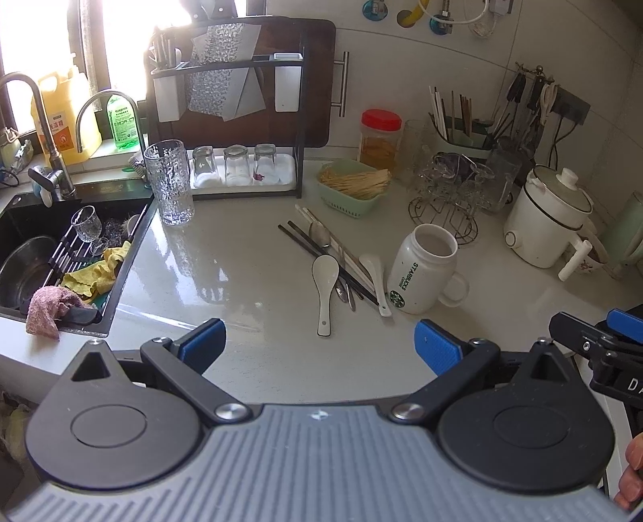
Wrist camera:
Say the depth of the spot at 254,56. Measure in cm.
45.7 cm
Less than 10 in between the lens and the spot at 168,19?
no
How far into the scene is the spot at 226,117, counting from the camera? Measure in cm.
52.2 cm
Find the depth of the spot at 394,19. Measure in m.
0.508 m
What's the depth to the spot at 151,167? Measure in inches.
18.7 in
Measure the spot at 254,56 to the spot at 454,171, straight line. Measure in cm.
45.3 cm
